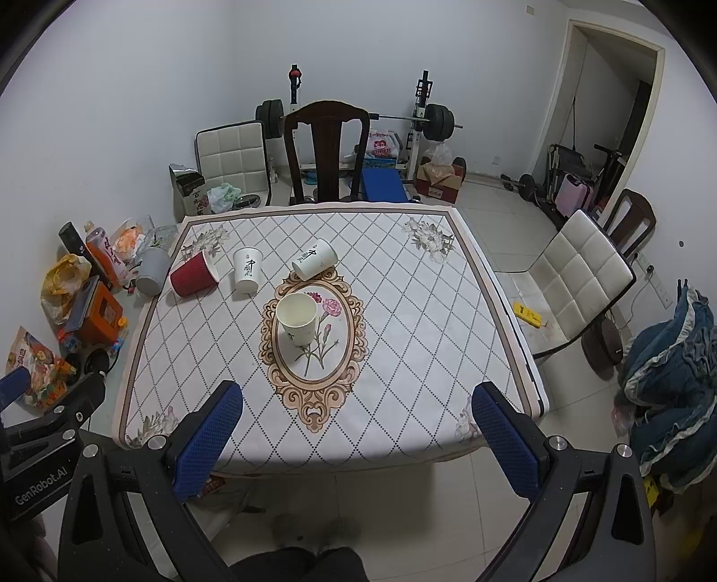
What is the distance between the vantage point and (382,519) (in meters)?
0.863

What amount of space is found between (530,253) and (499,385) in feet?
6.328

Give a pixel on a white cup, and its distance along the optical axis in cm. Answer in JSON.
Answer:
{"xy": [248, 270], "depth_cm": 57.5}

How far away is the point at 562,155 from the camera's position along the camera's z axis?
202.7 centimetres

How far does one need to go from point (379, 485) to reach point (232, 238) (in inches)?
41.89

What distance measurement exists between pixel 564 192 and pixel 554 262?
1946 mm

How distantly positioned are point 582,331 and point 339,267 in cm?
98.5

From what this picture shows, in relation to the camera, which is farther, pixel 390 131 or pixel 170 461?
pixel 390 131

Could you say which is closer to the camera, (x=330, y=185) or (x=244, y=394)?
(x=244, y=394)

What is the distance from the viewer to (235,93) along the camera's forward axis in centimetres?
158.3

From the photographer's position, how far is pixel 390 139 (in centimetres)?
200.0

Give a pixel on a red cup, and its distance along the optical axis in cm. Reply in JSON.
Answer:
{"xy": [194, 279], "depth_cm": 55.8}

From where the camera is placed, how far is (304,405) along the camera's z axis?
0.463 metres

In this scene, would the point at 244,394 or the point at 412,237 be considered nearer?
the point at 244,394

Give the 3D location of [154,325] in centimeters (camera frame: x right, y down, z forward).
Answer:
(-48.4, 5.1, 53.6)

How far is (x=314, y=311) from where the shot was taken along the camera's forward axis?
18.98 inches

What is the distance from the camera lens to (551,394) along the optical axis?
1182mm

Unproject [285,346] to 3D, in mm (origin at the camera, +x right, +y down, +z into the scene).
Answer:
(-140, 85, 531)

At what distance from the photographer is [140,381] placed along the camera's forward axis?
0.449 metres
